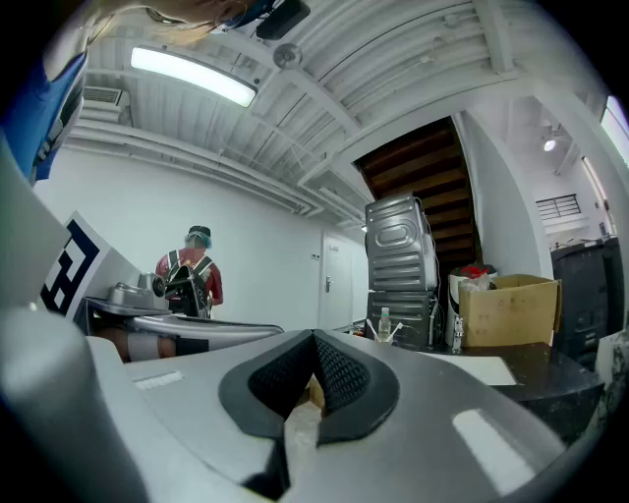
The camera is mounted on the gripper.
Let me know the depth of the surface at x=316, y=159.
About 166.5 cm
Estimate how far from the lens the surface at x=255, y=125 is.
About 132.4 cm
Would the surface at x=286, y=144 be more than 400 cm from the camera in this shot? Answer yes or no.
No
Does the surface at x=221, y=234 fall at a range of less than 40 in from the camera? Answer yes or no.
No
